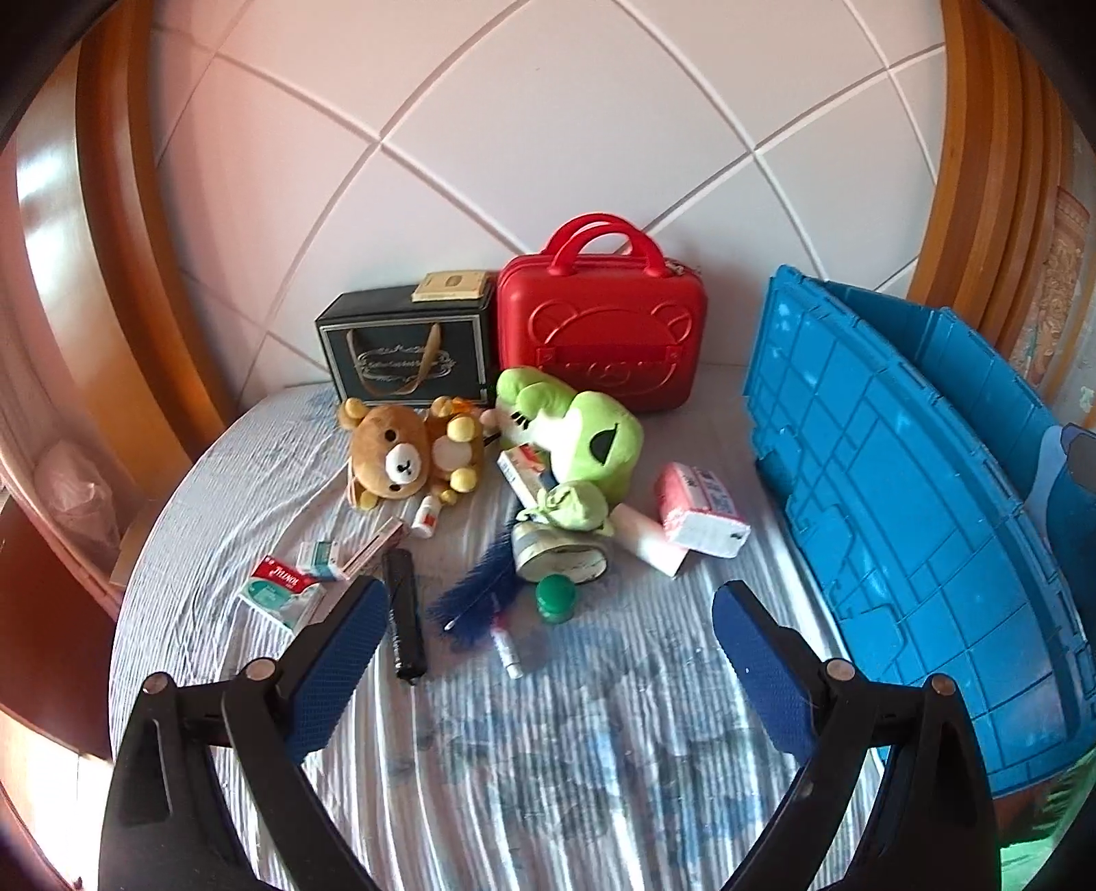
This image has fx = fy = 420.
the green cap near (x=555, y=597) is the destination; in depth from the camera, the dark gift box near (x=407, y=352) goes closer
The pink box near (x=699, y=511), compared to the brown bear, appears on the right side in the image.
the black tube is the destination; in depth from the camera, the dark gift box near (x=407, y=352) goes closer
